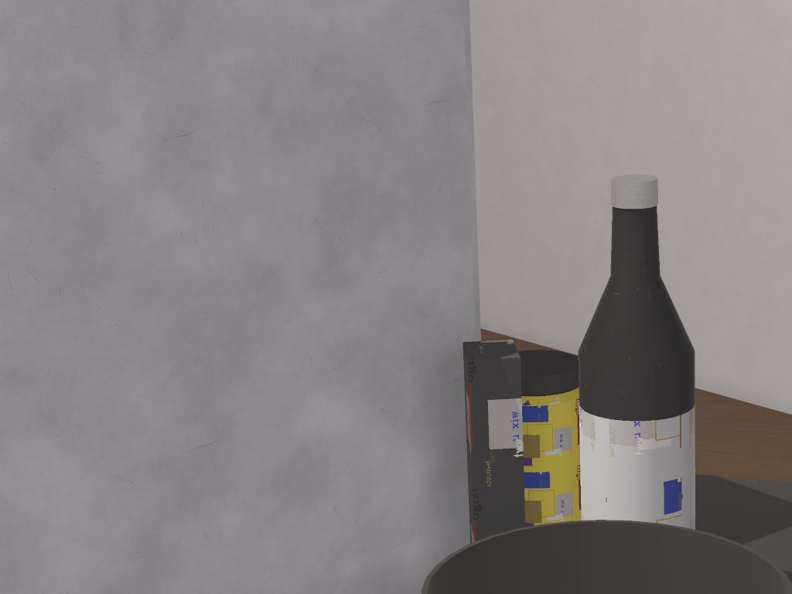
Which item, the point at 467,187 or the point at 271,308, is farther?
the point at 467,187

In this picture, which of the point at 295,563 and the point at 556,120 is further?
the point at 556,120

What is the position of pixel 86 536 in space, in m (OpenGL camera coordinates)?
(-0.189, -0.146, -0.981)

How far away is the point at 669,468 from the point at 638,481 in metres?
0.022

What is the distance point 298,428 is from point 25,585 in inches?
7.99

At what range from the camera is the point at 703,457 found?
3735 millimetres

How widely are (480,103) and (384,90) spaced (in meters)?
3.730

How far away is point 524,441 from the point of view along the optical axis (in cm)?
115.9

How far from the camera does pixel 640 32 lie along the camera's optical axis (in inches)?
164.64

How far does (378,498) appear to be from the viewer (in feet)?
3.634

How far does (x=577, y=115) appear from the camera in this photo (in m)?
4.428

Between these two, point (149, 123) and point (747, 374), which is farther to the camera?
point (747, 374)

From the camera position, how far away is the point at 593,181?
442.4 centimetres

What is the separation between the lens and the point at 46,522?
0.964 m

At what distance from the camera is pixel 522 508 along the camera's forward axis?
1107 mm

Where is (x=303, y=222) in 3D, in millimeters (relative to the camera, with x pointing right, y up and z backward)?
(-59, 48, -1034)

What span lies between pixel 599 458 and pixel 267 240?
258mm
